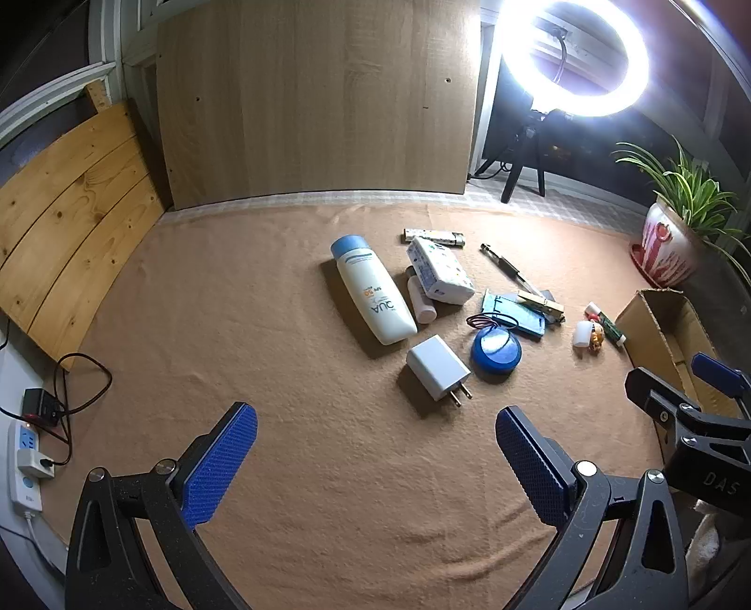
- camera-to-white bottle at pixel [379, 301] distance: 11 in.
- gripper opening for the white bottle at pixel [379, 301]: 2 in.
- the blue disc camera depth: 10 in.
